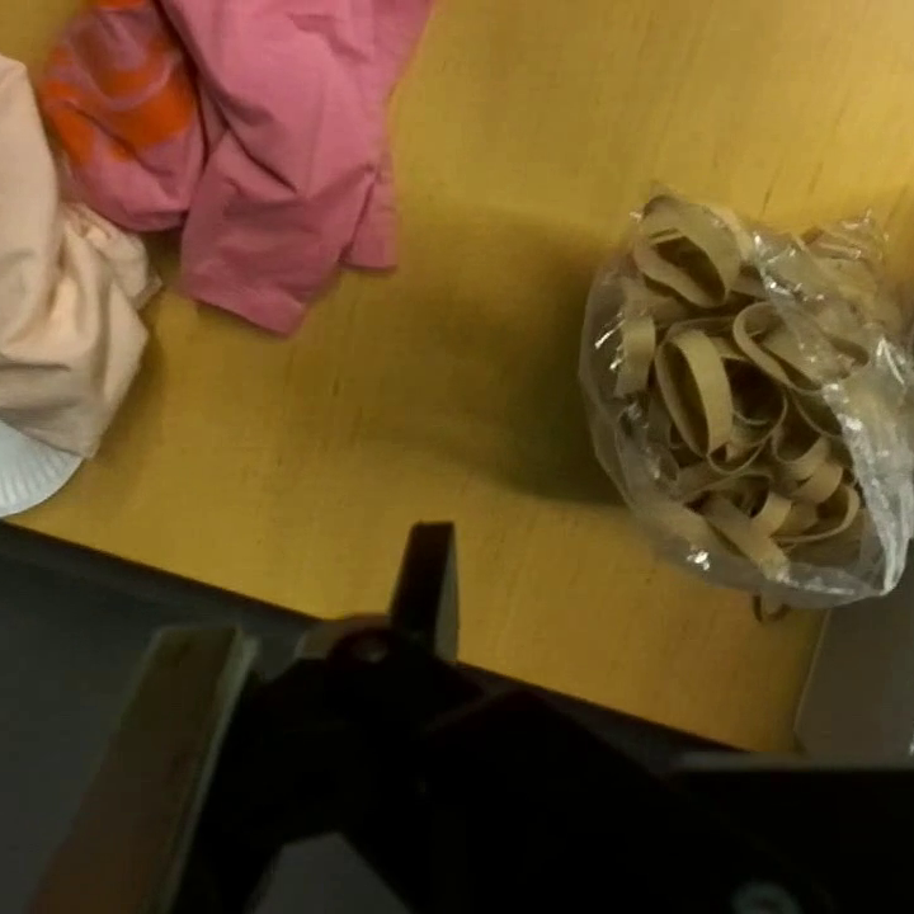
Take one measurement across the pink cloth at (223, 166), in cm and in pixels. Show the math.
Real size ≈ 16.6 cm
Opposite edges: (67, 166), (389, 166)
Size in the image = 389 - 67 = 322 px
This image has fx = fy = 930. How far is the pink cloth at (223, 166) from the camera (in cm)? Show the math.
Distance = focal length · real size / size in the image = 930 · 16.6 / 322 = 47.9 cm
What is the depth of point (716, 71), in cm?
47.3
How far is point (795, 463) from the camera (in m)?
0.375
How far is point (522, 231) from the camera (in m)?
0.515
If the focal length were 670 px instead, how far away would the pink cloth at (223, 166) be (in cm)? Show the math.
Distance = focal length · real size / size in the image = 670 · 16.6 / 322 = 34.5 cm
